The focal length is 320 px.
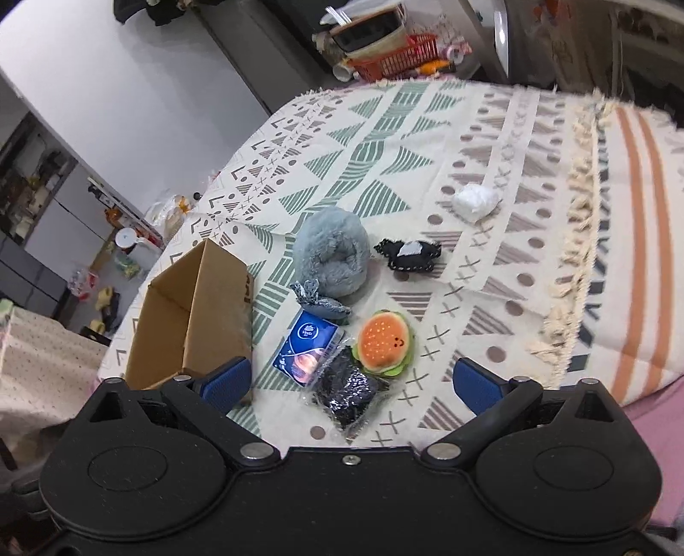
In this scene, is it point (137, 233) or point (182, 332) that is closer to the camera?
point (182, 332)

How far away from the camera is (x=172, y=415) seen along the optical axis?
0.236 ft

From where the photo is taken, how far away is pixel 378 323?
289 millimetres

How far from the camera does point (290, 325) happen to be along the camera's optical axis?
0.363 metres

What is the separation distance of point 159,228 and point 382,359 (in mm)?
1326

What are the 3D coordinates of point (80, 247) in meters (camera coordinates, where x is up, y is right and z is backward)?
(0.267, -2.161, -1.852)

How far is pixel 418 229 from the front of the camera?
0.355 meters

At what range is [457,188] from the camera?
36.0cm

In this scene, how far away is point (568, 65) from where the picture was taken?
491mm

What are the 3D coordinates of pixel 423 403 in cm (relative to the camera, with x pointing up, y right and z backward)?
(-10.6, 6.3, -25.8)

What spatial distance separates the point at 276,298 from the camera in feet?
1.296

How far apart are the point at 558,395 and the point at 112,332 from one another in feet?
6.360

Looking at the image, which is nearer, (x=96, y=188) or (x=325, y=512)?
(x=325, y=512)

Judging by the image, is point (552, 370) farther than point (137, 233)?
No

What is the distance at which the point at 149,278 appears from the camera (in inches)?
23.65

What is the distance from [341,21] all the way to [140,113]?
3.623 feet

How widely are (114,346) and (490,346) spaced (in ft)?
2.331

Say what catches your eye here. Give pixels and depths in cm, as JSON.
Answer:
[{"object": "black-and-white soft toy", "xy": [408, 255], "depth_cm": 30.7}, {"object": "small denim pouch", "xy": [321, 300], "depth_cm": 30.2}, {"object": "fluffy grey-blue plush", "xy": [334, 257], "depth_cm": 30.6}, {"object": "blue tissue pack", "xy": [306, 347], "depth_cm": 31.2}, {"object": "burger plush", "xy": [383, 342], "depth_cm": 27.7}, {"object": "white wad", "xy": [475, 201], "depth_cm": 31.2}]
